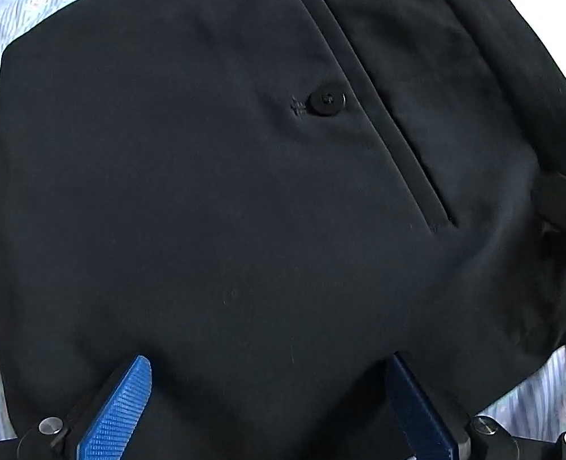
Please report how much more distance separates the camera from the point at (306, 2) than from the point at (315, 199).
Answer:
25 millimeters.
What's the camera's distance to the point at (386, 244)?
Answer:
133 millimeters.
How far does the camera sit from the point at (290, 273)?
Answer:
130 millimeters.
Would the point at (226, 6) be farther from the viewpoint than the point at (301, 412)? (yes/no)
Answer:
Yes.
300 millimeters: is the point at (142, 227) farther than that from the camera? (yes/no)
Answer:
No.
